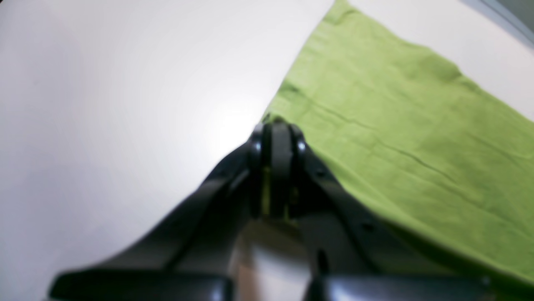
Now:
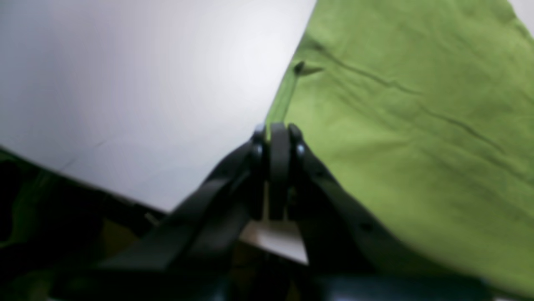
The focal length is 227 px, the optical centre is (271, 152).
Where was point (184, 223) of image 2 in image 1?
on the gripper
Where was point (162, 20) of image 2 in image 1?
[36, 240]
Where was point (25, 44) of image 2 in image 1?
out of view
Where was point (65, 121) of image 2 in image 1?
out of view
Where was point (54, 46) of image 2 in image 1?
out of view
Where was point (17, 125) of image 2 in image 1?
out of view
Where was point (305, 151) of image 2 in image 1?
on the gripper
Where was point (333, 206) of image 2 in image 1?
on the gripper
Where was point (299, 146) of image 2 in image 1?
on the gripper
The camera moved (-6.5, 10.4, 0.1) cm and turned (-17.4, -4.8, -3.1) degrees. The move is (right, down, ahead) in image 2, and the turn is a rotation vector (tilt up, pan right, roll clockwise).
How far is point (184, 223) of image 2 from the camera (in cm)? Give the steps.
In image 1: it moves with the camera, so can't triangulate
Depth ≈ 6.1 cm
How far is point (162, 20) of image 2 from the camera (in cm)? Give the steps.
In image 1: (36, 240)
Lens distortion: too large to triangulate
Depth ≈ 17.5 cm
